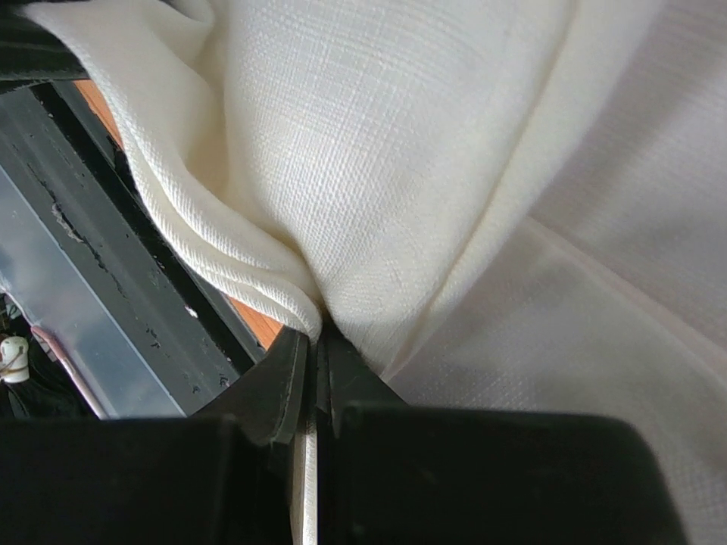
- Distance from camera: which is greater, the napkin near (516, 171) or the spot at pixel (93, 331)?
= spot at pixel (93, 331)
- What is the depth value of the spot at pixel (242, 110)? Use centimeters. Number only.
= 11.1
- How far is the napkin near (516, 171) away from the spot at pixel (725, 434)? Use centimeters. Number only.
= 5.8
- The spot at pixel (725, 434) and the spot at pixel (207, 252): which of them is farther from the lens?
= spot at pixel (207, 252)
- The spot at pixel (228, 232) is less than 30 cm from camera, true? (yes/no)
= Yes.
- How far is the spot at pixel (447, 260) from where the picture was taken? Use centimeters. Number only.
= 10.3
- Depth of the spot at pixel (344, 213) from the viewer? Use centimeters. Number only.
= 10.6
